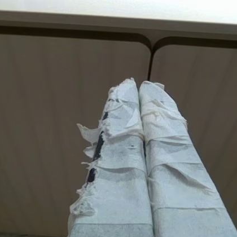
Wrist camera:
Operator: How far is the spot at pixel (6,21) from where the picture was taken?
Robot: 46.3 cm
Operator: The spot at pixel (222,23) is how far from the camera?
Robot: 44.1 cm
Operator: Please tell me the depth of the spot at pixel (216,75) as seen from the camera.
Robot: 51.3 cm
Operator: Quick one: depth of the spot at pixel (226,173)?
Robot: 74.8 cm
Operator: what is distance between the spot at pixel (231,113) and the spot at pixel (55,48)
Robot: 29.1 cm
Operator: what is distance of the spot at pixel (16,126) to the camera
Robot: 65.3 cm
Operator: Find the distance between the spot at pixel (222,23) and the spot at pixel (226,173).
Robot: 39.0 cm
